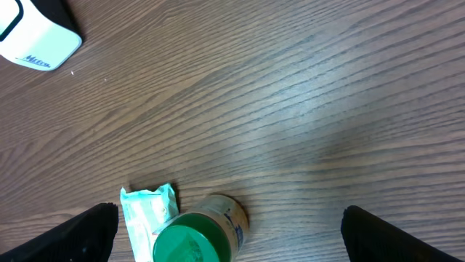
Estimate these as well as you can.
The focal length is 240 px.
Suppose we store range-from-camera for the jar at [200, 236] and the scanner at [36, 36]. Which gets the minimum of the two ranges, the jar at [200, 236] or the scanner at [36, 36]?
The jar.
Mirror this picture across its vertical midline: is the teal packet at [149, 211] now left or right of centre?
Right.
Of the two ends of the x-interval covering the teal packet at [149, 211] and the scanner at [36, 36], which, right or left, is set by the scanner at [36, 36]?
Left.
Which direction should a lid resting on the scanner at [36, 36] be shifted in the image to cover the jar at [200, 236] instead, left or right?
Right.
